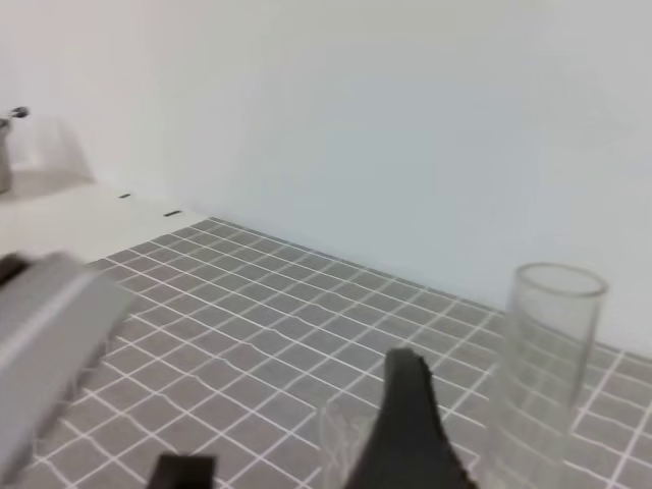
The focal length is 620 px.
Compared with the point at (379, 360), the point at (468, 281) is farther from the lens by 12.4 centimetres.
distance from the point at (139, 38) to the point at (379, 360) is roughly 70.1 centimetres
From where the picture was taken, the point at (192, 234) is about 98.2 centimetres away.
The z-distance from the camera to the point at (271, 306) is 76.4 centimetres.
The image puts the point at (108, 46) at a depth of 109.2 centimetres.
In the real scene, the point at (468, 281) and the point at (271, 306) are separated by 24.8 centimetres, point to point.
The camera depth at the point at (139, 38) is 102.9 centimetres.
